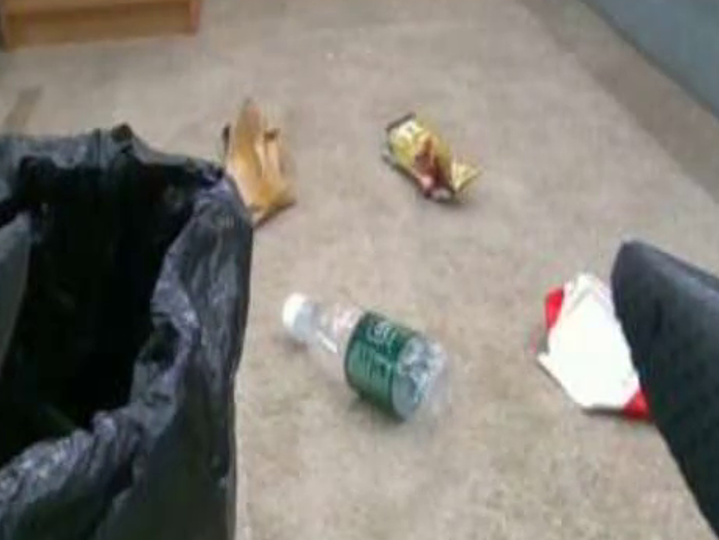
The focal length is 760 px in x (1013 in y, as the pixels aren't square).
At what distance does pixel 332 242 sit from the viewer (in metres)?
0.929

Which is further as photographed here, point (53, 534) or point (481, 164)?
point (481, 164)

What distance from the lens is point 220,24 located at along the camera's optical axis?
156.4 cm

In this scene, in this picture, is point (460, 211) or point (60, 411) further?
point (460, 211)

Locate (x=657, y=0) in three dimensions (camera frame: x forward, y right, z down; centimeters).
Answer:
(135.6, 49.6, -34.1)

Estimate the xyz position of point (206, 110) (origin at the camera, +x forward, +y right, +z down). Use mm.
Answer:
(1229, -251, -197)

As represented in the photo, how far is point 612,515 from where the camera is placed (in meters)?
0.637

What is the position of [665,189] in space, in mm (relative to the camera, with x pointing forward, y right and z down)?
(1045, 391, -79)

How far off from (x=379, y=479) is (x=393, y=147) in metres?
0.520

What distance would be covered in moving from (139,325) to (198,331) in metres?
0.162

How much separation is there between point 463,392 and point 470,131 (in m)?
0.501

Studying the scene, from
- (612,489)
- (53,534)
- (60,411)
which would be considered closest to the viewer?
(53,534)

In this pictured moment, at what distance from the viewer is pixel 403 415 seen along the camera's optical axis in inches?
27.31

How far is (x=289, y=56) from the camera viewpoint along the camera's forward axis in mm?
1419

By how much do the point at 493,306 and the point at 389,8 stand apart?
2.974 feet

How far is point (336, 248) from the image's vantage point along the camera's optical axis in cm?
92.3

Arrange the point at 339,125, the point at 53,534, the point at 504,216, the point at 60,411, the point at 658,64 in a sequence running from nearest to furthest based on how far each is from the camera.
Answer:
the point at 53,534
the point at 60,411
the point at 504,216
the point at 339,125
the point at 658,64

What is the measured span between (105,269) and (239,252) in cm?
14.2

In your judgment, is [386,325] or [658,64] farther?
[658,64]

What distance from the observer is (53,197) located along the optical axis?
42.0 centimetres

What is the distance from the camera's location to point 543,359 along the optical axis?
0.770m

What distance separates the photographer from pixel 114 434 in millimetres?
250

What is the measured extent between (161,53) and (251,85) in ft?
0.788
